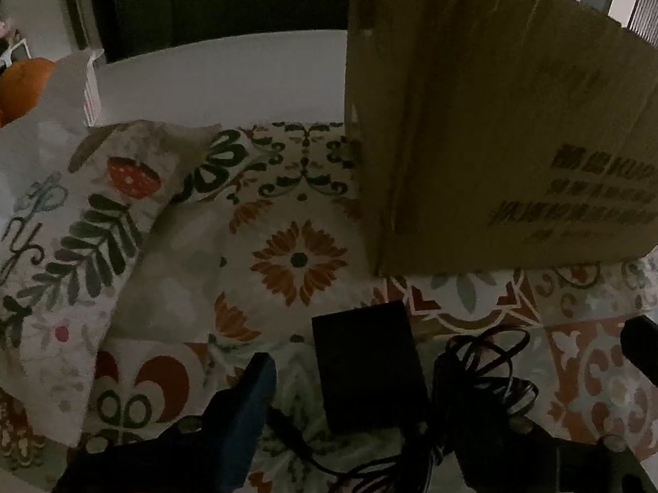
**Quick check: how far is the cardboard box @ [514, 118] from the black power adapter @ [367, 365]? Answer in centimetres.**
Around 10.8 centimeters, point to point.

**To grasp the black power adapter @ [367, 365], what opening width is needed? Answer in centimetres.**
Approximately 4.0 centimeters.

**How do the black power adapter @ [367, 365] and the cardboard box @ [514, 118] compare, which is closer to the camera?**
The cardboard box, by the look of it.

